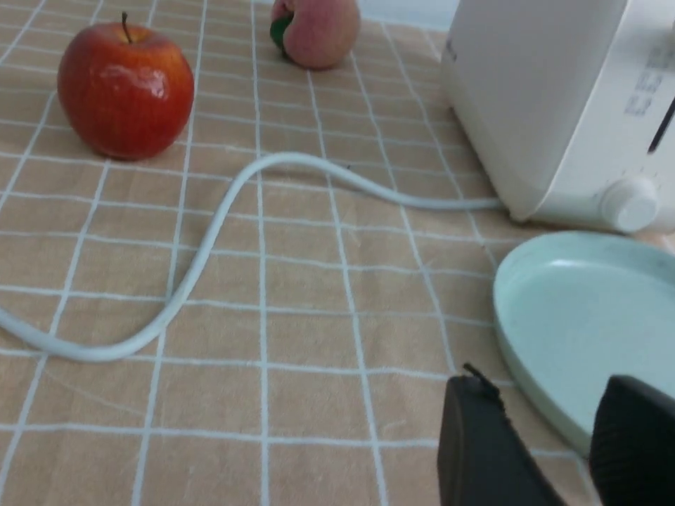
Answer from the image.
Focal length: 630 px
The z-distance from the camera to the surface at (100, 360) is 10.4 in.
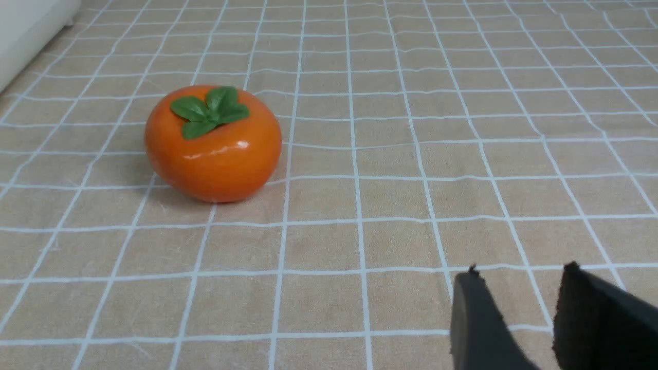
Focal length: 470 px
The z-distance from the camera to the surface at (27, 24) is 16.7 in.
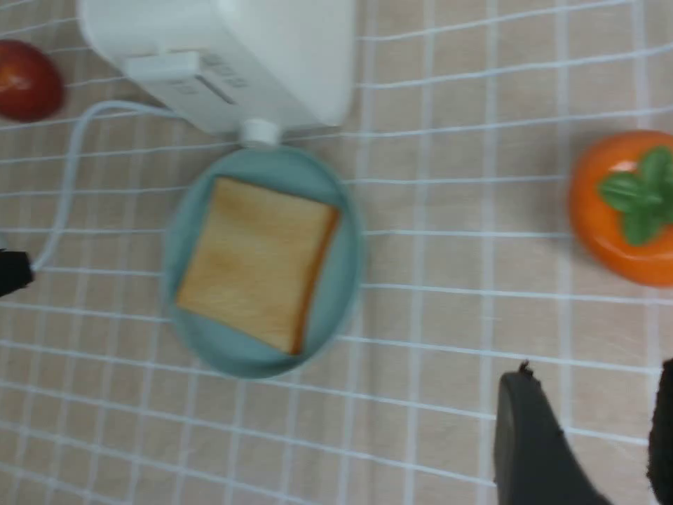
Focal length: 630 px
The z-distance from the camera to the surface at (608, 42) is 16.6 in.
